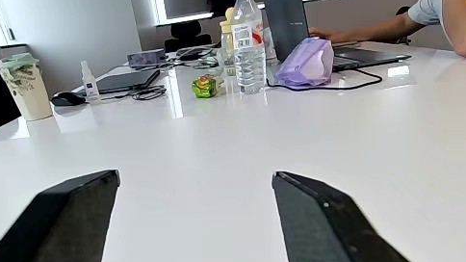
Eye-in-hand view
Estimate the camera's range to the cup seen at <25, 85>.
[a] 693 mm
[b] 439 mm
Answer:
[a]
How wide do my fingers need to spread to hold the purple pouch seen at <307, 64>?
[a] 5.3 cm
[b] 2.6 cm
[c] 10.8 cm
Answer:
[c]
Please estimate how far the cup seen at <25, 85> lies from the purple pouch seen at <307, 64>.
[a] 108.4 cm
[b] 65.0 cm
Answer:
[b]
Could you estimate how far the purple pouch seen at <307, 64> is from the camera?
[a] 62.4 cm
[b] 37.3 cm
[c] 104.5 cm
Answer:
[a]
